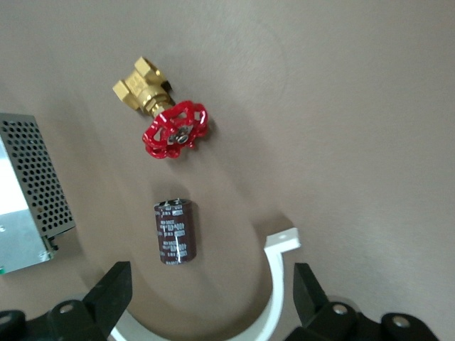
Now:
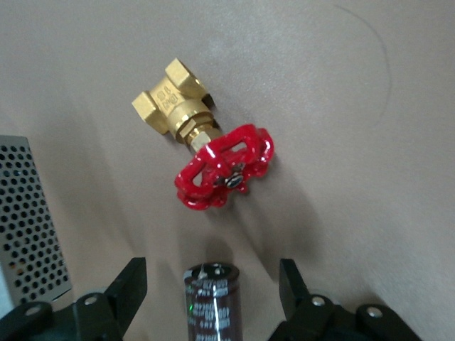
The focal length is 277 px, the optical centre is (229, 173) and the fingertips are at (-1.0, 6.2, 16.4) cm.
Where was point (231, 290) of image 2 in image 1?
[185, 212]
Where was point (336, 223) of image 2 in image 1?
[257, 167]
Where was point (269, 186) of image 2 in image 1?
[211, 144]
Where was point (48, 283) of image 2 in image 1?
[59, 220]
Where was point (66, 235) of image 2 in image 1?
[69, 187]
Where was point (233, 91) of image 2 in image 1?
[184, 78]
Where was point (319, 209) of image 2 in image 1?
[245, 158]
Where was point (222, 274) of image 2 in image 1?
[179, 203]
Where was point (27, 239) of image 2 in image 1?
[42, 188]
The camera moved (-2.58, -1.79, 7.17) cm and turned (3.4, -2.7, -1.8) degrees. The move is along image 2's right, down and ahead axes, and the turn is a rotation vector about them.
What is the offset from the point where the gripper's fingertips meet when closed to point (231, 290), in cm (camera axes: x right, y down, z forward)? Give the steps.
Match in image 1: (185, 212)
Lens distortion: small
Without the rotation = (185, 212) rotated by (-3.4, 2.7, 1.8) degrees = (196, 227)
Parallax in y = 227 - 290 = -63 px
Pixels from centre = 227 - 173 = 54 px
Depth = (focal length * move down - pixels from centre * move ahead) / parallax = (277 * (-1.79) - 54 * 7.17) / (-63) = (-495.83 - 387.18) / (-63) = -883.01 / (-63) = 14.0 cm
Right of the camera = (x - centre x) * depth / focal length = (231 - 229) * 14.0 / 277 = 0.1 cm
Down from the camera = (y - centre y) * depth / focal length = (290 - 173) * 14.0 / 277 = 5.9 cm
From the fingertips = (right, down, depth) - fingertips = (0.1, 5.9, 14.0) - (-1.0, 6.2, 16.4) = (1.1, -0.3, -2.4) cm
Is that point where the fingertips would close? yes
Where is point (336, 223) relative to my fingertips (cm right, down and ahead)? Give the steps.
Match in image 1: (257, 167)
Lens distortion: small
Without the rotation = (257, 167) rotated by (-3.4, 2.7, 1.8) degrees = (270, 185)
Parallax in x = 270 - 336 = -66 px
Pixels from centre = 270 - 229 = 41 px
Depth = (focal length * move right - pixels from centre * move ahead) / parallax = (277 * (-2.58) - 41 * 7.17) / (-66) = (-714.66 - 293.97) / (-66) = -1008.63 / (-66) = 15.3 cm
Right of the camera = (x - centre x) * depth / focal length = (336 - 229) * 15.3 / 277 = 5.9 cm
Down from the camera = (y - centre y) * depth / focal length = (223 - 173) * 15.3 / 277 = 2.8 cm
From the fingertips = (right, down, depth) - fingertips = (5.9, 2.8, 15.3) - (-1.0, 6.2, 16.4) = (6.9, -3.4, -1.1) cm
Is that point where the fingertips would close? no
